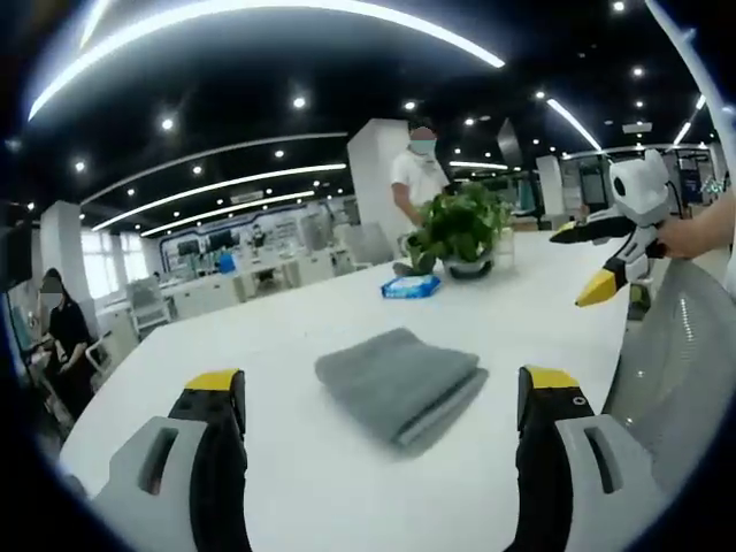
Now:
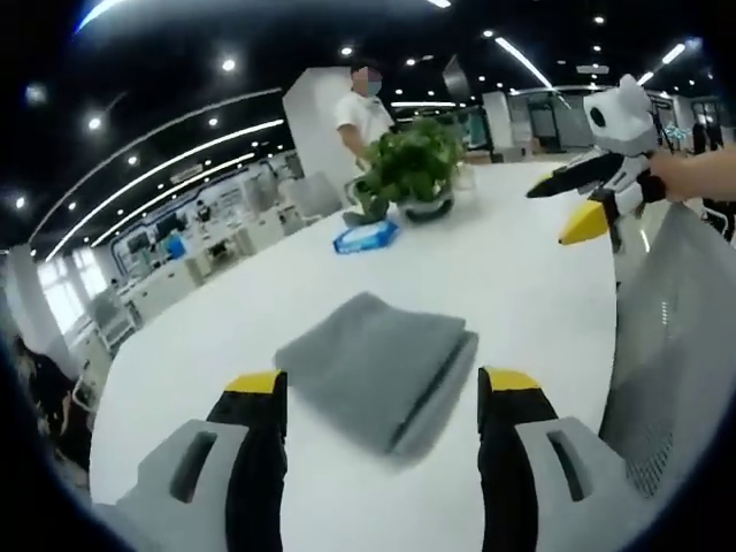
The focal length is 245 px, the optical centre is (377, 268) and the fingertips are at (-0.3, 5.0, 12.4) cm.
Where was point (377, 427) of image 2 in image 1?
[389, 421]
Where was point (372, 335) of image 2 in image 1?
[401, 357]
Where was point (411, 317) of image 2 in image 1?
[435, 350]
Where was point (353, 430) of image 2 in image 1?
[369, 422]
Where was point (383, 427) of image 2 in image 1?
[394, 421]
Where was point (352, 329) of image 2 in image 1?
[386, 352]
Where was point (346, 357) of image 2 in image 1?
[376, 370]
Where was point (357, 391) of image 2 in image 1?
[379, 394]
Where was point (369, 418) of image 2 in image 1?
[385, 413]
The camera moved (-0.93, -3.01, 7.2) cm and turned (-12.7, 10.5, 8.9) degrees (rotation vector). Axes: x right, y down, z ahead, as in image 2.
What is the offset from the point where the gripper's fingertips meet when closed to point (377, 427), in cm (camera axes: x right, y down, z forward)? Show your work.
In image 1: (389, 421)
Lens distortion: large, but it has little effect on this depth
Without the rotation = (389, 421) rotated by (12.7, -10.5, -8.9) degrees = (362, 354)
Shift in y = 354 - 427 = -73 px
Pixels from centre = 354 - 268 = 86 px
Depth = (focal length · move down - pixels from centre · move ahead) / shift = (245 · (-3.01) - 86 · 7.2) / (-73) = (-737.45 - 619.2) / (-73) = -1356.65 / (-73) = 18.6 cm
Right of the camera ≈ 0.0 cm
Down from the camera ≈ 14.2 cm
Offset = (right, down, depth) - fingertips = (0.0, 14.2, 18.6) - (-0.3, 5.0, 12.4) = (0.3, 9.2, 6.2) cm
Would closing now pinch that exact spot? no
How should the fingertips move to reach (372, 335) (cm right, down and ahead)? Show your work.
In image 1: (401, 357)
Lens distortion: too large to triangulate
Depth by eye ≈ 29.5 cm
Right of the camera ≈ -0.7 cm
Down from the camera ≈ 8.2 cm
Offset = (right, down, depth) - fingertips = (-0.7, 8.2, 29.5) - (-0.3, 5.0, 12.4) = (-0.4, 3.2, 17.1) cm
Would closing now pinch that exact spot? no
